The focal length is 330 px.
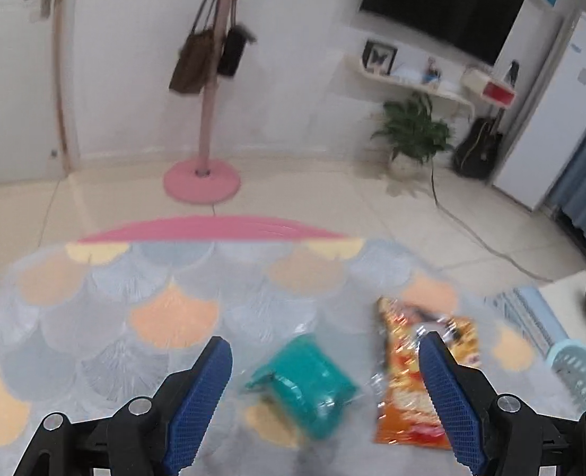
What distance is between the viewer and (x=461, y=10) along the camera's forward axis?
1293 millimetres

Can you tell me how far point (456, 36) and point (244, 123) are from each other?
1.281 meters

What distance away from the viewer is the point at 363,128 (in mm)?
1794

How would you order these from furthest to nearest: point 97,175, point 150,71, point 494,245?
point 494,245 → point 97,175 → point 150,71

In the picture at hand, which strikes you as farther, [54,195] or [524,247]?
[524,247]

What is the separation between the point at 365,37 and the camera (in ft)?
4.582

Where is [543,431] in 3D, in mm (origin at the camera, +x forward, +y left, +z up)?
(54, -63, -50)

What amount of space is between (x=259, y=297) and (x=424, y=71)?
190.6 cm

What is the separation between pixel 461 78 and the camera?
67.79 inches

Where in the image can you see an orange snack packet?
(415,377)

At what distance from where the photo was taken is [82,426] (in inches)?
2.57

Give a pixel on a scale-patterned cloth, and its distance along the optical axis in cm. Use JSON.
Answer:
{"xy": [125, 325], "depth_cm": 18.1}

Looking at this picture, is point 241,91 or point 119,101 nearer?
point 119,101

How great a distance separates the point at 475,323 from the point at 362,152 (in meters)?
1.789

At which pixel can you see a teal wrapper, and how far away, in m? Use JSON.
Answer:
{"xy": [308, 391], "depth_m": 0.156}

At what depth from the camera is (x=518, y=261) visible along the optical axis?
63.42 inches

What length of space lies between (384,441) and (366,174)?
180.3 centimetres

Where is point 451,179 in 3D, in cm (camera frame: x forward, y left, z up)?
(210.8, -111.4, 43.0)

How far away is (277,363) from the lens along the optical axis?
0.165m

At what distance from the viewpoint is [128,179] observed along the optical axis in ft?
4.545
